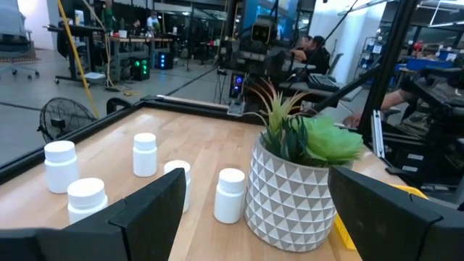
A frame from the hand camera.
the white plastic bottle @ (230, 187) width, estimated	38 mm
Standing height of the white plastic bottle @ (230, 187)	74 mm
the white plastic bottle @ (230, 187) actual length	80 mm
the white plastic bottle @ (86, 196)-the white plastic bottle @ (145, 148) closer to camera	the white plastic bottle @ (86, 196)
